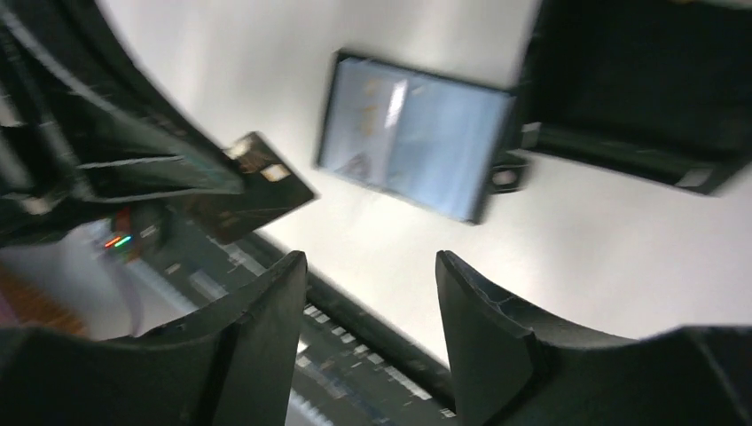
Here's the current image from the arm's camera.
The thin credit card, relative to the gripper: left side or right side? left
how far do the fingers have to go forward to get to the thin credit card
[cm] Number only. 6.1
